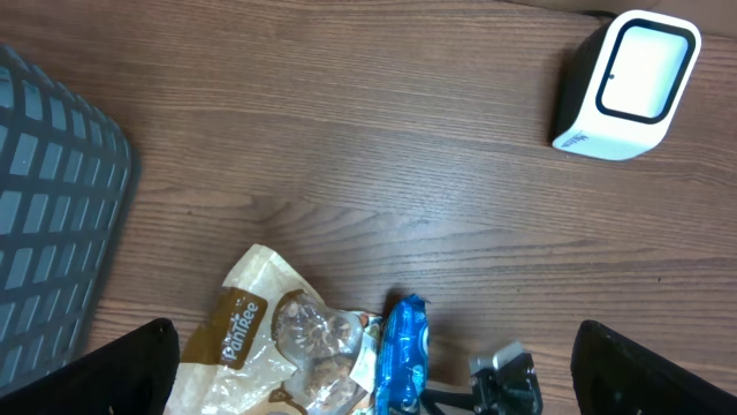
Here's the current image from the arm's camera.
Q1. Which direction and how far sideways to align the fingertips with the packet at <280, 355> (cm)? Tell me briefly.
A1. Roughly 8.4 cm to the left.

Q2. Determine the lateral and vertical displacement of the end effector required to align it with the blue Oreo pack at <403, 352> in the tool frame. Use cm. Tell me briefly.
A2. Shift 3.1 cm to the right and 20.3 cm down.

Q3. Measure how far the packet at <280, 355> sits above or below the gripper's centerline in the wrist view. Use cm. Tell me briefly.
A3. Should be 20.3 cm down.

